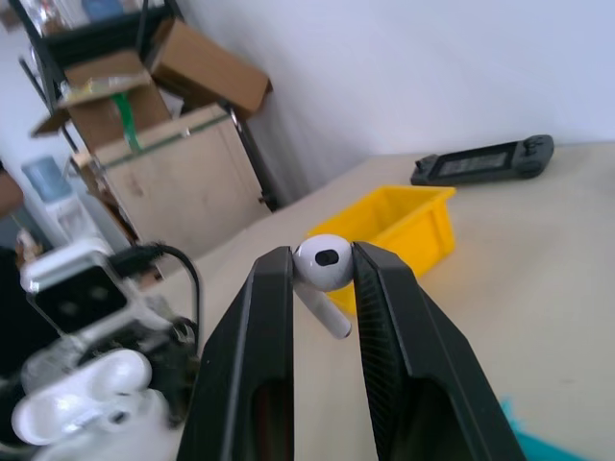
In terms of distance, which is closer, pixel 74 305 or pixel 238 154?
pixel 74 305

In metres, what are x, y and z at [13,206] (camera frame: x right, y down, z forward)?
(-0.699, -0.060, 0.909)

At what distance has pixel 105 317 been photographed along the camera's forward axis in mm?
218

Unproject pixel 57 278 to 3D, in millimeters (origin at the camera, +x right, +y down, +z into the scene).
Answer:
(-131, 25, 201)

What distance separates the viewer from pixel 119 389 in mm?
153

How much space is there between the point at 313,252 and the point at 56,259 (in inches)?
7.04

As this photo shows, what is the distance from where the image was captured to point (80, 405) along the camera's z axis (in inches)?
5.72

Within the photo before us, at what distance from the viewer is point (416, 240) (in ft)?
1.377

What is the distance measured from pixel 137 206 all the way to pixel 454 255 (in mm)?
887

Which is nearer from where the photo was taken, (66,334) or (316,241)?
(316,241)

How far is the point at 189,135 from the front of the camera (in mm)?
1077

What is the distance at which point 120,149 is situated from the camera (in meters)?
1.003

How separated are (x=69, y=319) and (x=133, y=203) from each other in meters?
0.918

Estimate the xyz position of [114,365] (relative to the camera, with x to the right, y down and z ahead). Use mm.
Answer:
(-78, 56, 158)

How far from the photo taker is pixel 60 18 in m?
1.178

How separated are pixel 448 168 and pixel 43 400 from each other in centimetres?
63.9

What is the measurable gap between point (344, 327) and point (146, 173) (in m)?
1.044

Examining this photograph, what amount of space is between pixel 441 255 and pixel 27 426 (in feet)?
1.364

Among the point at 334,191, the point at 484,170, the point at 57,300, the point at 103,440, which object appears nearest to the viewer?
the point at 103,440

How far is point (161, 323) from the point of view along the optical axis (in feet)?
0.776

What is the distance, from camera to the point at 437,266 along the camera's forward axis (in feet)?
1.474

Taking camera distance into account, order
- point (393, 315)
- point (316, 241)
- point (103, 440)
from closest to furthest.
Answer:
point (393, 315), point (316, 241), point (103, 440)

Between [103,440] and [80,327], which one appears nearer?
[103,440]
